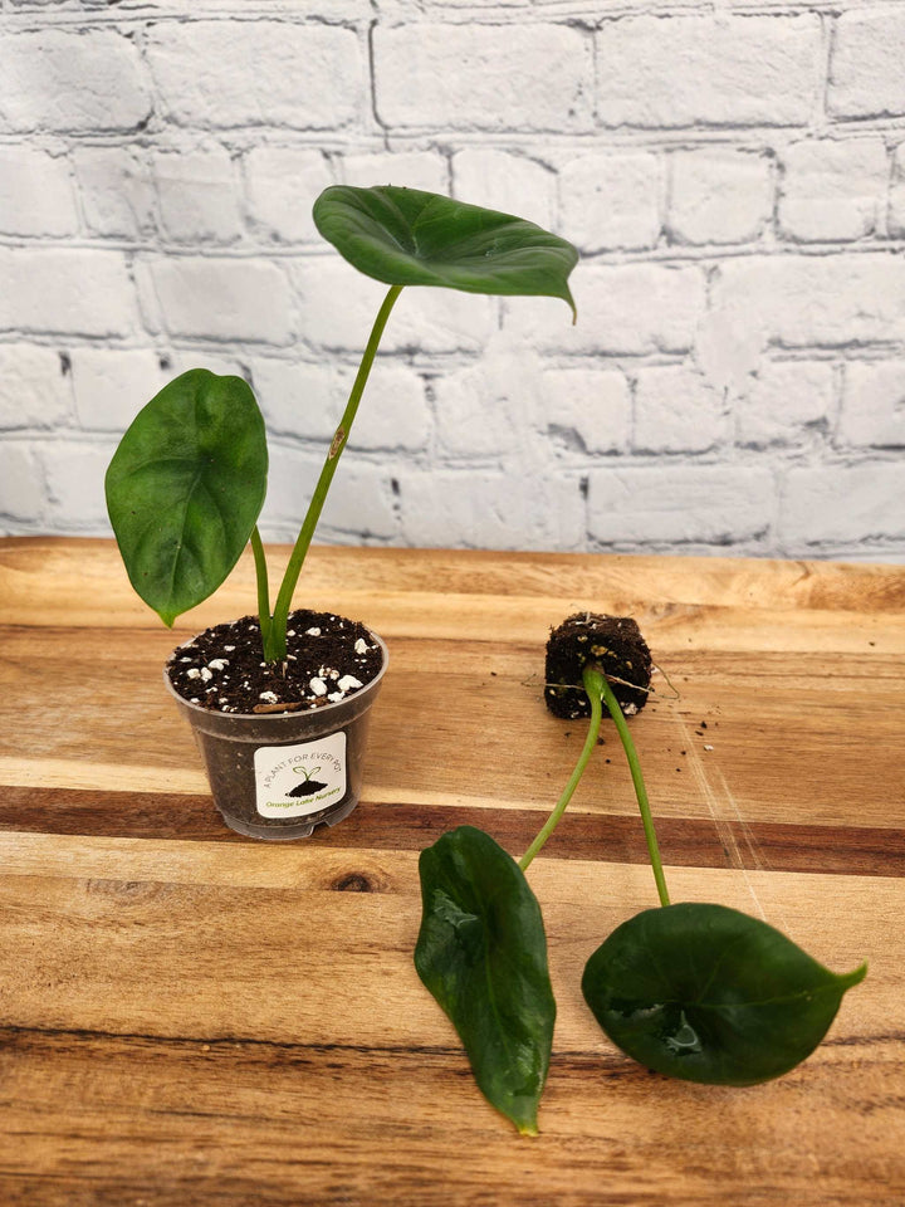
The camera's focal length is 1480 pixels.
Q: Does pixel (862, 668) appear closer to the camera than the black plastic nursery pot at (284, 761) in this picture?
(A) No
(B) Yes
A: A
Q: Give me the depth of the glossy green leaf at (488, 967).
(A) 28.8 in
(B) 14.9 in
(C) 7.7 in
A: B
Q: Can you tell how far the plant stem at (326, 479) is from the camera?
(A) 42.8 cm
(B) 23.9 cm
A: A
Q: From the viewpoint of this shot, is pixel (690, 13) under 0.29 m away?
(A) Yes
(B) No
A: B
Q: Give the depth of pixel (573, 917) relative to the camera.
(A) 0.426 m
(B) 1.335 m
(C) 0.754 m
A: A
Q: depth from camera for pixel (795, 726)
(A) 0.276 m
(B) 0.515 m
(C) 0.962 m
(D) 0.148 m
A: B
